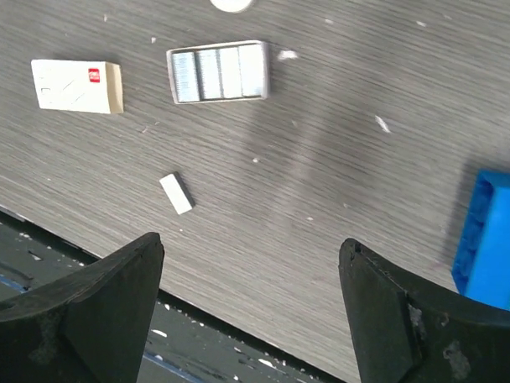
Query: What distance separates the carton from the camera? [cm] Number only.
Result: 22.6
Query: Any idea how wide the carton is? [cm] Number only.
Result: 3.1
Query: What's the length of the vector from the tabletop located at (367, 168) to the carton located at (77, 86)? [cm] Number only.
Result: 18.5
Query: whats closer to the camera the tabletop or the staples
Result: tabletop
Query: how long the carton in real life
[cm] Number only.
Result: 5.8
